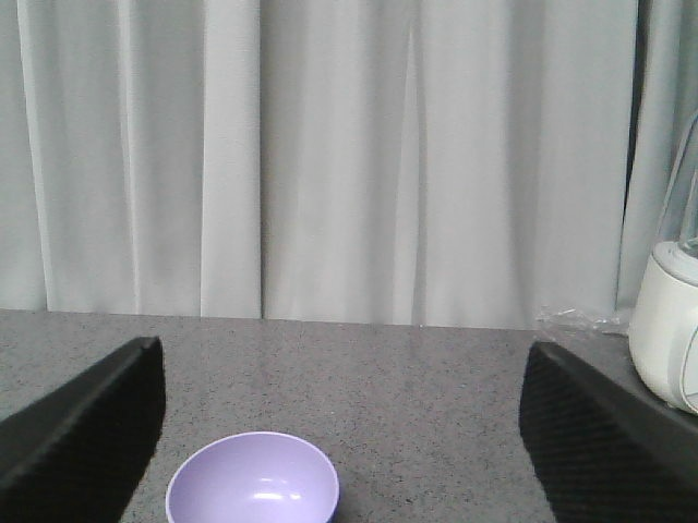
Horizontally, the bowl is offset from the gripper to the left.
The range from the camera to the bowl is 0.49 meters.
